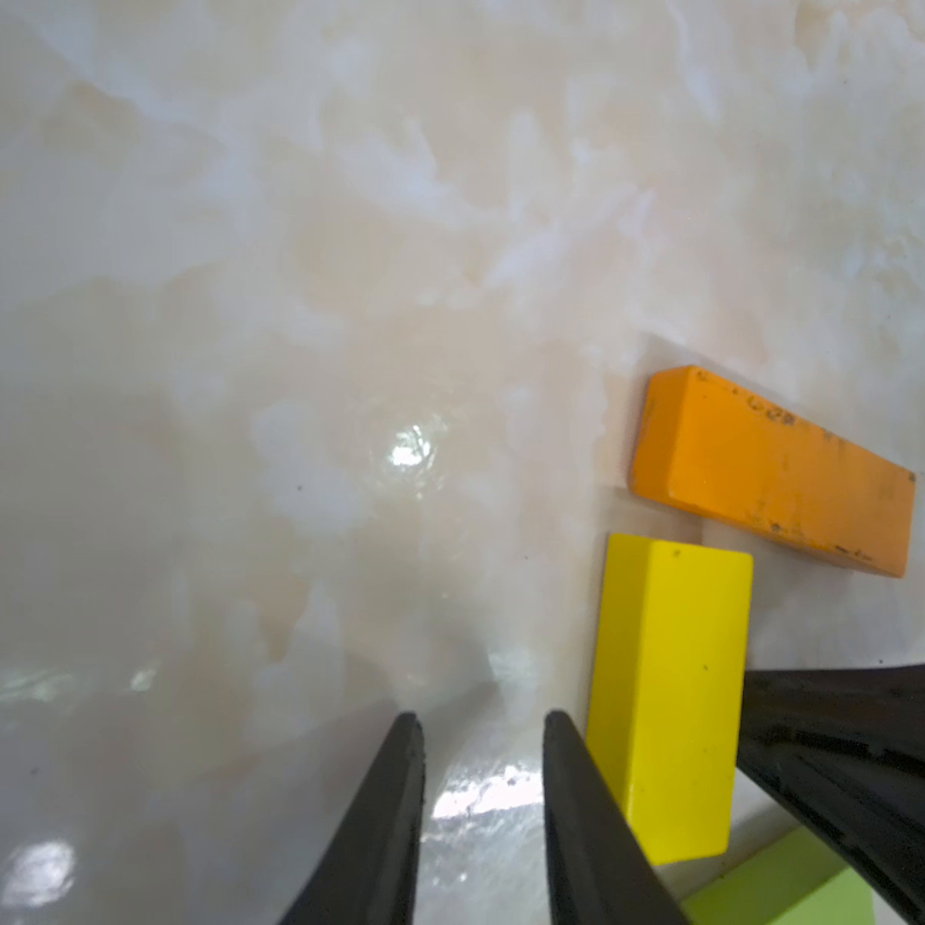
How much left-right adjustment before the fingers are lined up with the orange block?

Roughly 56 mm right for the orange block.

vertical offset of the orange block from the tool axis in the gripper frame?

Approximately 34 mm up.

how far forward must the claw go to be level with the orange block

40 mm more.

